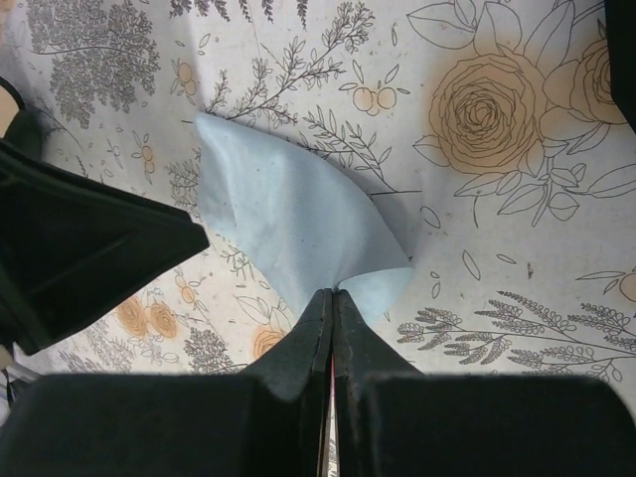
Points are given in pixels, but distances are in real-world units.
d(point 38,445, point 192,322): 26.9 centimetres.
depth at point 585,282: 14.5 centimetres.
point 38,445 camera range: 3.1 centimetres.
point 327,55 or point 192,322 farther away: Point 192,322.
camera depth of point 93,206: 17.6 centimetres.
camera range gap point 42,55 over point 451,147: 13.7 centimetres.
